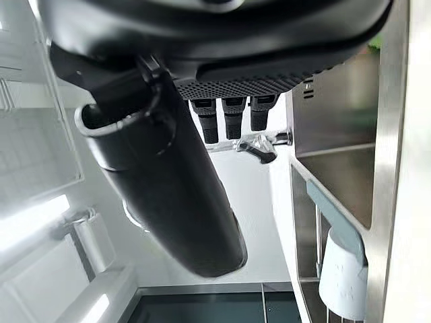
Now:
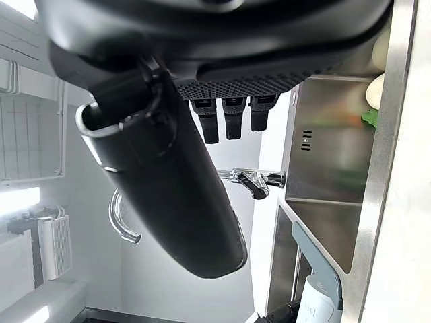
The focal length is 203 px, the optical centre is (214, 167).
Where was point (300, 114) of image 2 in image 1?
hidden
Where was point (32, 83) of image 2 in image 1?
[25, 96]
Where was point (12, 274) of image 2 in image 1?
[66, 275]
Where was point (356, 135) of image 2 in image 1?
[365, 67]
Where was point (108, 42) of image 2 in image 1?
on the gripper
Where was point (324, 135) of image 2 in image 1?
[328, 75]
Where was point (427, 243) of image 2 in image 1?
out of view
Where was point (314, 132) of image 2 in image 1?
hidden
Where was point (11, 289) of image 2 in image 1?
[69, 287]
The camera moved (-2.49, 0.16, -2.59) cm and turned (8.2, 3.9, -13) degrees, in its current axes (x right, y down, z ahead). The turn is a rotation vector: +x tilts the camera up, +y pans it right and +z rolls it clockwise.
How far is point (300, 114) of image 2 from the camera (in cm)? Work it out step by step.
In image 1: hidden, so can't triangulate
Depth ~ 44.8 cm
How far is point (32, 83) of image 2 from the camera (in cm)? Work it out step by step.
In image 1: (25, 96)
Lens distortion: small
Corrected for the turn = (25, 96) rotated by (-8.2, -3.9, 13) degrees = (27, 82)
Shift in x = 27 - 32 = -5 px, too small to triangulate
Depth ~ 194.1 cm
